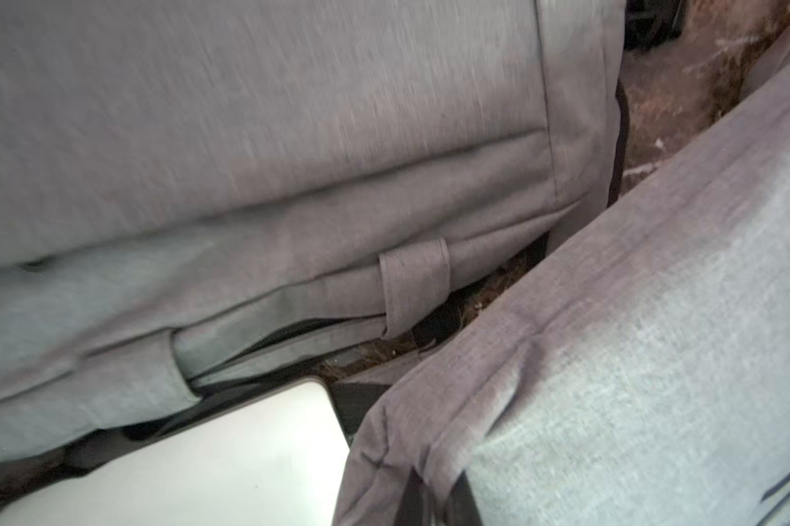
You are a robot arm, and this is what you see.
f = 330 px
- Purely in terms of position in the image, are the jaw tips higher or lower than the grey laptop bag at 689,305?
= lower
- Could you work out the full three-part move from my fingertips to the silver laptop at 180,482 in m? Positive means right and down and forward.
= -0.140, 0.078, 0.052
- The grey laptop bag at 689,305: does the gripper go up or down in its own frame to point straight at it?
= up
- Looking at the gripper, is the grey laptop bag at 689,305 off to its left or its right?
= right
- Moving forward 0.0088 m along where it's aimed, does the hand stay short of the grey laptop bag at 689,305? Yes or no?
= yes
